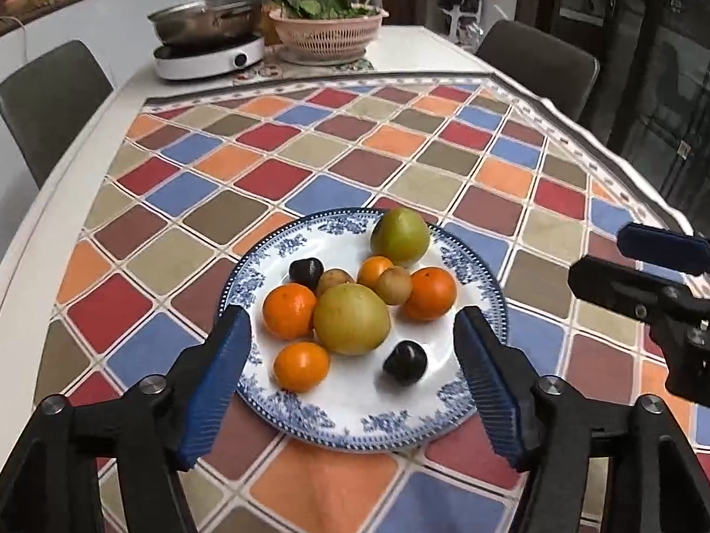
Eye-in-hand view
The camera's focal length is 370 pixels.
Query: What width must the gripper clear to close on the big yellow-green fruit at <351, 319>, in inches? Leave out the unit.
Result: 2.0
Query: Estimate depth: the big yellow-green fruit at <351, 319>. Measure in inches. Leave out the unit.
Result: 9.0
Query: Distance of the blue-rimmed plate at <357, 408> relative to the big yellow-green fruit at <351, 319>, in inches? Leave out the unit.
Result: 2.3
